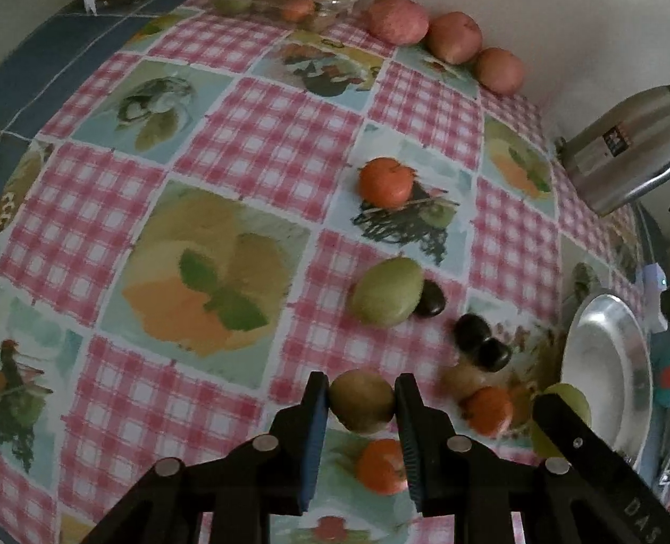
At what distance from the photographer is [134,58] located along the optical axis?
0.239m

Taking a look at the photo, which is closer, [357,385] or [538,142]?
[357,385]

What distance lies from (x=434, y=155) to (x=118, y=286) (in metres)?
0.282

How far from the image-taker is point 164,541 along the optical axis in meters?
0.038

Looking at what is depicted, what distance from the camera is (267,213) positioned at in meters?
0.223

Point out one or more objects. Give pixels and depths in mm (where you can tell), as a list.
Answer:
- steel thermos jug [639,145]
- glass bowl [336,7]
- brown kiwi [361,399]: 100 mm

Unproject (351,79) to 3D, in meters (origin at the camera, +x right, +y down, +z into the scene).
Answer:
(0.013, -0.196, 0.290)

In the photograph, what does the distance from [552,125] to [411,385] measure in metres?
0.516

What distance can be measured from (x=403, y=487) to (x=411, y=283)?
12.5 centimetres

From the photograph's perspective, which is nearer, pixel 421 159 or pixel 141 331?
pixel 141 331

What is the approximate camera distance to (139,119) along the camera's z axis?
220 millimetres

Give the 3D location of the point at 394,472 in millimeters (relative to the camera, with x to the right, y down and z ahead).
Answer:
(32, 113, 157)

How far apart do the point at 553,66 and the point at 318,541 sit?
2.040 feet

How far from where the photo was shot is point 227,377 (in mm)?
182

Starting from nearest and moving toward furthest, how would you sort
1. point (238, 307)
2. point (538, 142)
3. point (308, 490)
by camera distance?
point (308, 490)
point (238, 307)
point (538, 142)

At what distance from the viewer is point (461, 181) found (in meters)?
0.286

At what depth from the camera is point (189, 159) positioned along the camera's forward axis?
0.723ft

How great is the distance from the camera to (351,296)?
22.0 centimetres
